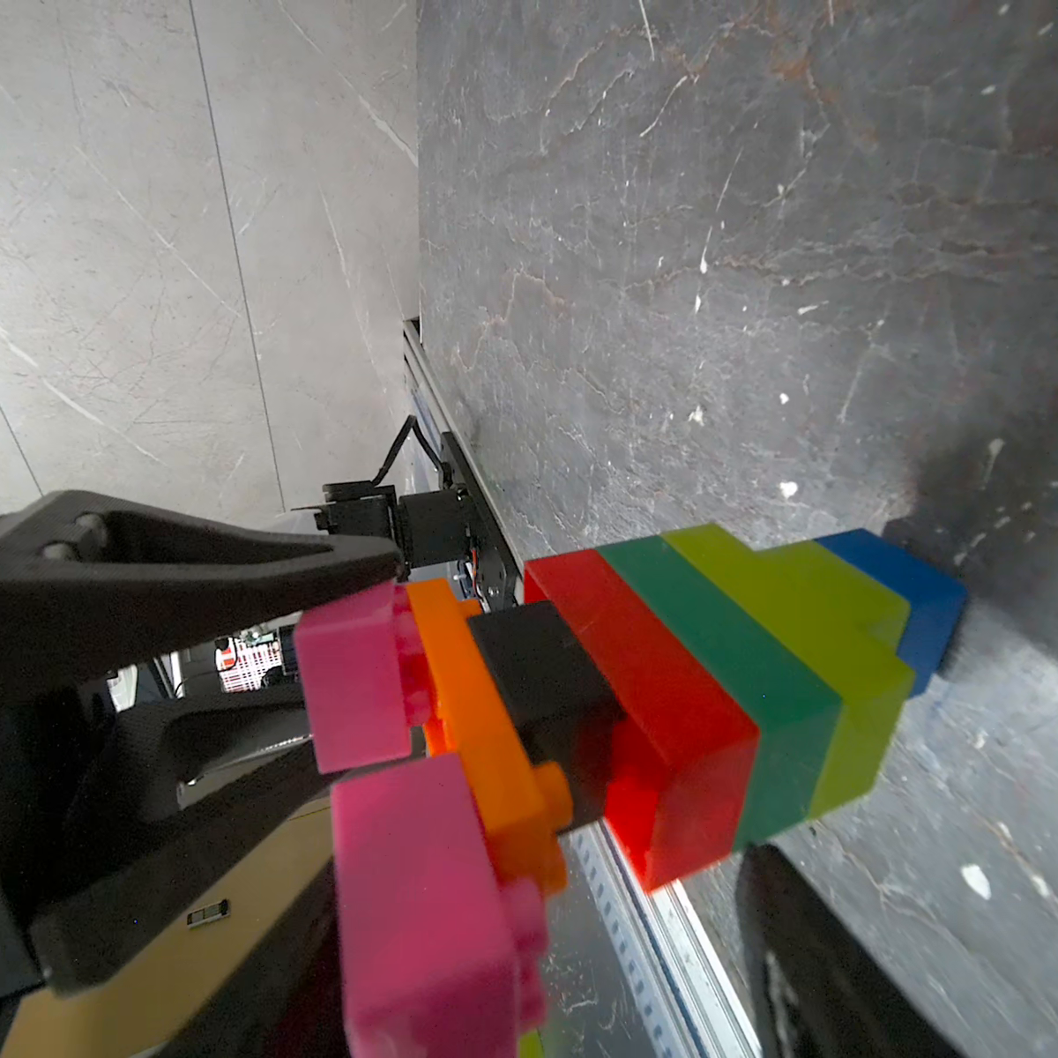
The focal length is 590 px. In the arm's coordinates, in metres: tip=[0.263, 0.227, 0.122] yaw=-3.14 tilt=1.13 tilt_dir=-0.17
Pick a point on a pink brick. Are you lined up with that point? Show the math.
Pink brick: pixel (442, 938)
Going straight down, the gripper lands at: (723, 808)
Error right in the picture ≈ 0.015 m (as if seen from straight overhead; perspective puts the point's pixel left of the landing spot)
Error up in the picture ≈ 0.015 m (as if seen from straight overhead; perspective puts the point's pixel below the landing spot)
Picture right, in the arm's axes = (cos(yaw), sin(yaw)) = (cos(-3.14), sin(-3.14)) = (-1.000, -0.002)
Picture up, in the arm's axes = (-sin(yaw), cos(yaw)) = (0.002, -1.000)
Move = error right × picture right + error up × picture up = 0.015 × (-1.000, -0.002) + 0.015 × (0.002, -1.000) = (-0.015, -0.015) m
New position = tip + move = (0.263, 0.227) + (-0.015, -0.015) = (0.248, 0.212) m
Length of the move = √((-0.015)² + (-0.015)²) = 0.021 m
Lined up (within 0.02 m)? 0.021 ≥ 0.02, so no
